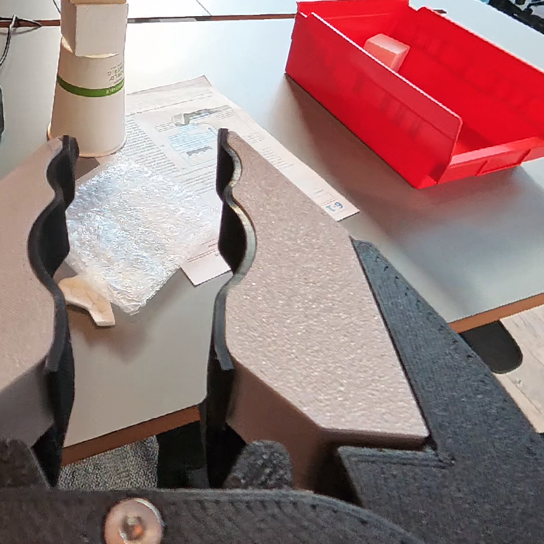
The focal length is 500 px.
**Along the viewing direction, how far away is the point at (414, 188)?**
Somewhere near 614 millimeters.

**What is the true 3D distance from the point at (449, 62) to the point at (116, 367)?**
Roughly 632 millimeters in a straight line.

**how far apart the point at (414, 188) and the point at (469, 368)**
My estimate is 558 millimeters.

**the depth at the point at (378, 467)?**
It's about 69 millimeters away.

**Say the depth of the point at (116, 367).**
I'd say 361 millimeters.

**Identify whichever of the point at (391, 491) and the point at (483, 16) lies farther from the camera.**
That's the point at (483, 16).

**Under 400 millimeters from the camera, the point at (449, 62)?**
No.

